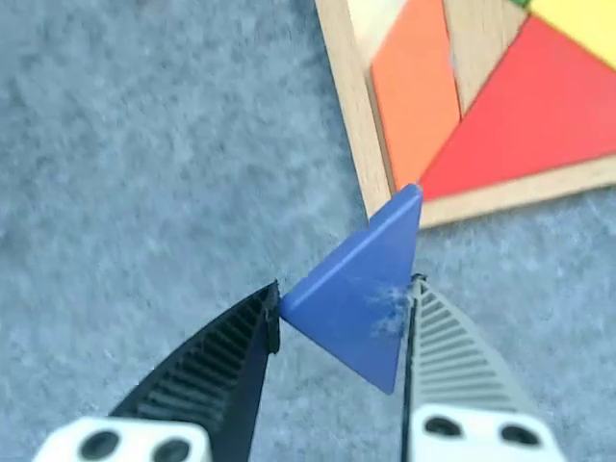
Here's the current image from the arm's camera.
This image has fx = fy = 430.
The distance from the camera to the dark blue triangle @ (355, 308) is 12.4 cm.
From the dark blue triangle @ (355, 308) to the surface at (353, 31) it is 8.9 cm.
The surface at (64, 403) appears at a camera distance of 20.5 cm.
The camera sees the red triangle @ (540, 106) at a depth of 14.1 cm.
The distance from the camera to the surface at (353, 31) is 14.3 cm.
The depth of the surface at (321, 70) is 15.3 cm.
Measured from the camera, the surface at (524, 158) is 14.7 cm away.
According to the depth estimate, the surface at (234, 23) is 15.0 cm from the camera.
